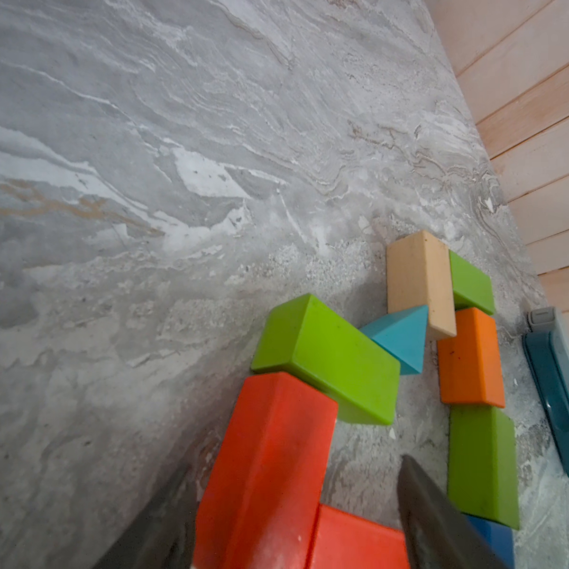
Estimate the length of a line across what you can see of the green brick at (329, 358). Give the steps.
Real span: about 6.6 cm
Edge pixels: (266, 323), (396, 396)
Span in the image = sqrt((396 - 266)^2 + (396 - 323)^2) = 149 px
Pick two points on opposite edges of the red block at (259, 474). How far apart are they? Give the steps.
Real span: about 3.8 cm
Edge pixels: (213, 465), (321, 487)
Span in the image = sqrt((321 - 213)^2 + (487 - 465)^2) = 110 px
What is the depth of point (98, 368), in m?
0.10
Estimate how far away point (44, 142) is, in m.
0.11
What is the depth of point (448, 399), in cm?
21.6
